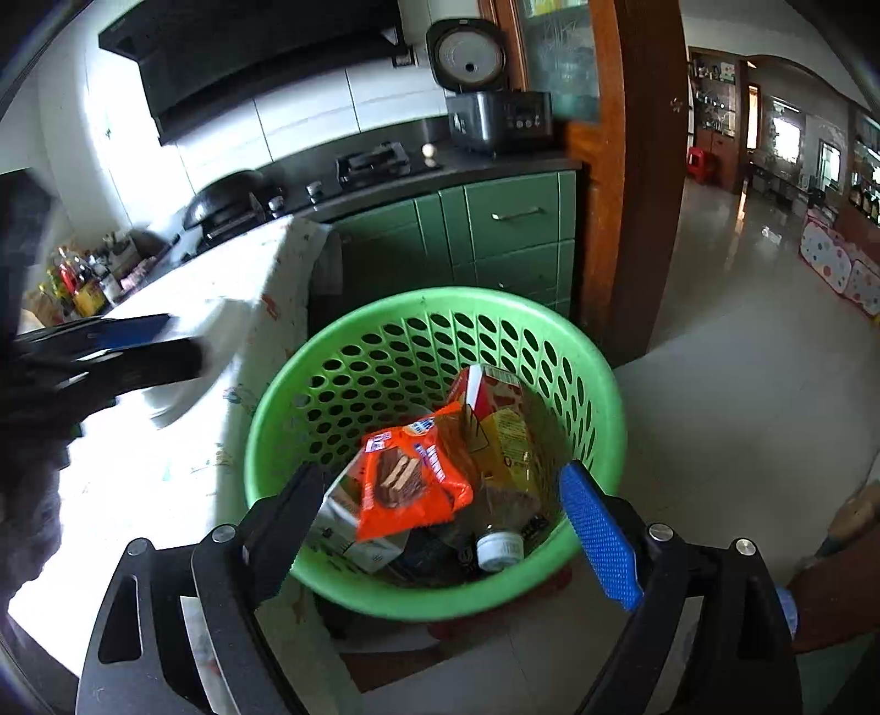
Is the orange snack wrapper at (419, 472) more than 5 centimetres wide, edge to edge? Yes.
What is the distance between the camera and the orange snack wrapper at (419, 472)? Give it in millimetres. It's roughly 194 millimetres from the lens.
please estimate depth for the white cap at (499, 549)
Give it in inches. It's roughly 7.5 inches from the lens.
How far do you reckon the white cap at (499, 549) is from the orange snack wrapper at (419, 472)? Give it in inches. Estimated: 2.8 inches.
